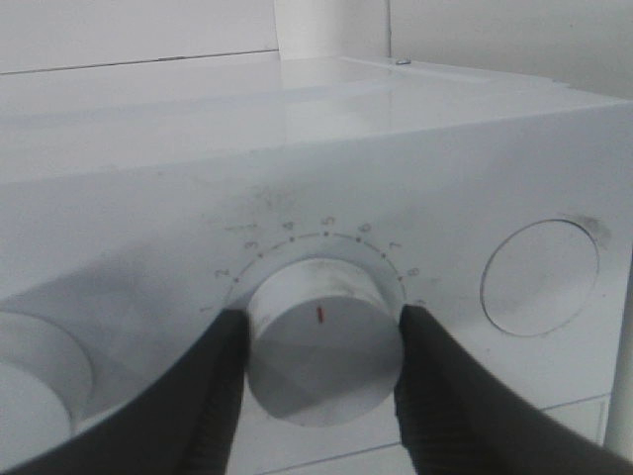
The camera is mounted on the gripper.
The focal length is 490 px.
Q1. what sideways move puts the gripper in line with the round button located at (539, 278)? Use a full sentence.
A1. Relative to the jaws, the side-to-side position of the round button located at (539, 278) is 6.1 centimeters right.

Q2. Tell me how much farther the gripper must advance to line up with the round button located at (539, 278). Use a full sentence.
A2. Only counting the approach direction, the round button located at (539, 278) is forward of the fingertip plane by 1.9 centimeters.

